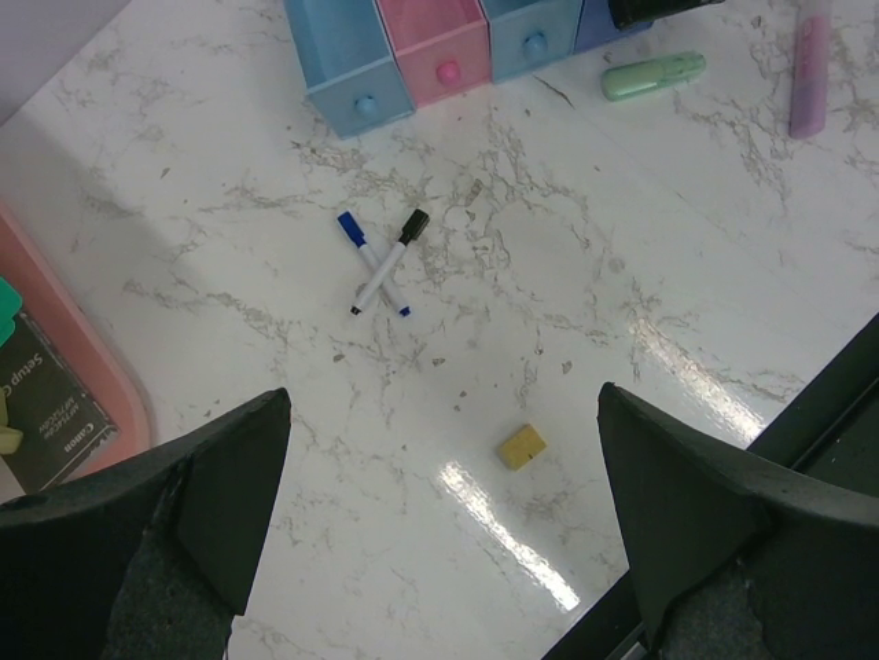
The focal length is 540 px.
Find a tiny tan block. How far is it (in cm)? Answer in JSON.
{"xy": [517, 453], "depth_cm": 41.8}
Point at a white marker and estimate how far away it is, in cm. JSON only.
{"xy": [416, 223], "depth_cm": 45.5}
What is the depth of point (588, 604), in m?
0.406
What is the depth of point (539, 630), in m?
0.407
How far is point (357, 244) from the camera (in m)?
0.461
